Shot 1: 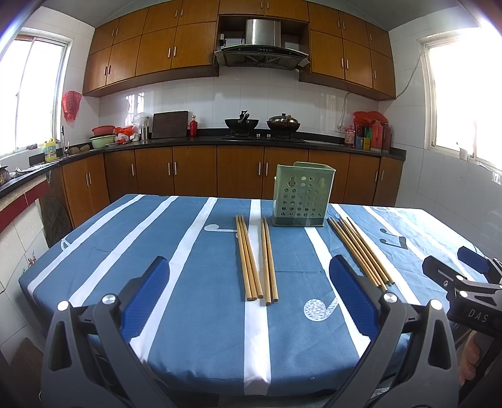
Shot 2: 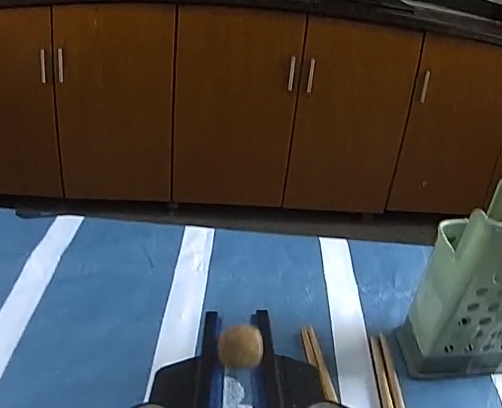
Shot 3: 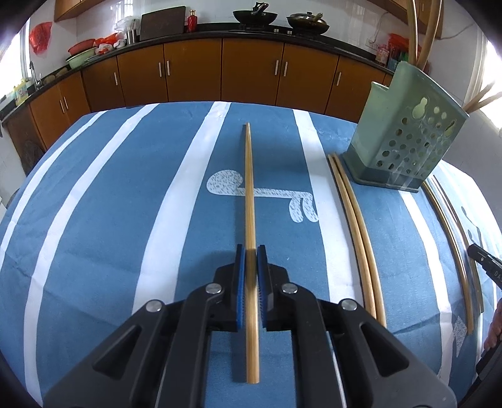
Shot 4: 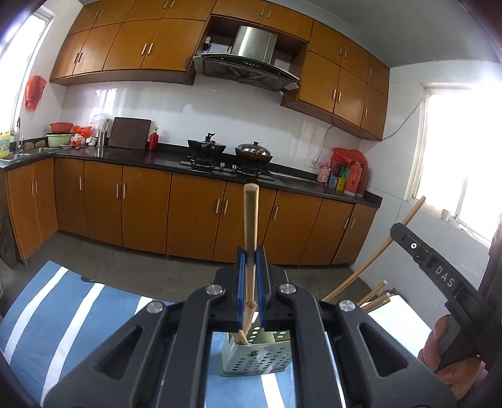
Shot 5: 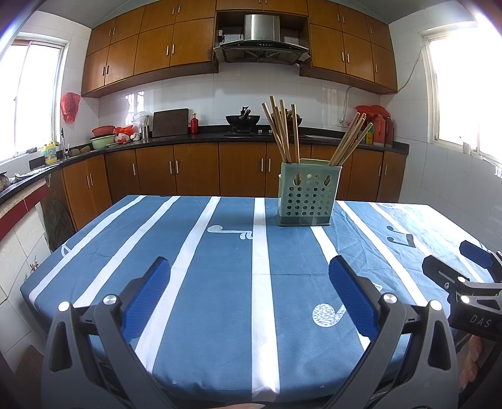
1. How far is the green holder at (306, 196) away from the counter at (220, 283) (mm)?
256
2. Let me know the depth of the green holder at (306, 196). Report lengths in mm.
407
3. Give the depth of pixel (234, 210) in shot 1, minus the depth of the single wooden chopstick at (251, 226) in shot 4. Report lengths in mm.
421
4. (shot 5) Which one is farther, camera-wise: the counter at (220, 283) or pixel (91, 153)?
pixel (91, 153)
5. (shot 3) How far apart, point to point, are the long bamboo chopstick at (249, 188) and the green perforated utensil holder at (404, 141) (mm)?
169
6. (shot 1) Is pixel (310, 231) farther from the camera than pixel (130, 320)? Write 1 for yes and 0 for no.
1
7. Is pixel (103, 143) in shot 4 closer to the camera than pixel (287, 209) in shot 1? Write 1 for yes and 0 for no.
0
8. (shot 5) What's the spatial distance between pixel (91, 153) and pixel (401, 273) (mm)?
2035
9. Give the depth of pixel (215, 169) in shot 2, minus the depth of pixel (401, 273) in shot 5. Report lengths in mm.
1266
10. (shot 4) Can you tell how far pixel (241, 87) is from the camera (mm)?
1620
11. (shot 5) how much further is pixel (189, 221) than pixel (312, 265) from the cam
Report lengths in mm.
140
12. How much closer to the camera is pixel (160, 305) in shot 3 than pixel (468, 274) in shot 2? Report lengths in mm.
198
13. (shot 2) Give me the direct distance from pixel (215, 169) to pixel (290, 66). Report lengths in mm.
420
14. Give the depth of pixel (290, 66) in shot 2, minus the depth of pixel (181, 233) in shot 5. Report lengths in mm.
965
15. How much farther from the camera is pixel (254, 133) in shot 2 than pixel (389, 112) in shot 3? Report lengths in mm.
1333
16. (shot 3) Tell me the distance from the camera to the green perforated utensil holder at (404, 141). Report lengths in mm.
143
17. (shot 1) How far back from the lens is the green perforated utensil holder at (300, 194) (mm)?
420
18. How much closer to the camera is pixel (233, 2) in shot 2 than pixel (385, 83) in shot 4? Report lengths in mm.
232
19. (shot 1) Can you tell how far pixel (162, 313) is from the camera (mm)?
201
